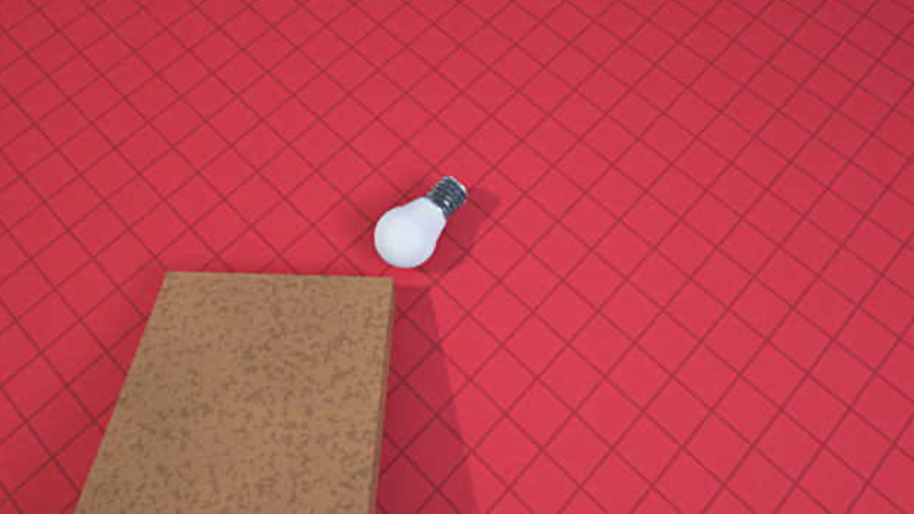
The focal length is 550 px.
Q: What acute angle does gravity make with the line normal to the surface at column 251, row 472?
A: 16°.
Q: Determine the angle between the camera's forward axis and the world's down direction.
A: 18°.
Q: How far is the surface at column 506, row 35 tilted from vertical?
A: 90°.
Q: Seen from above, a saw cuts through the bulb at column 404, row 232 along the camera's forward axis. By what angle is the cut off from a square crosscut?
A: 47°.
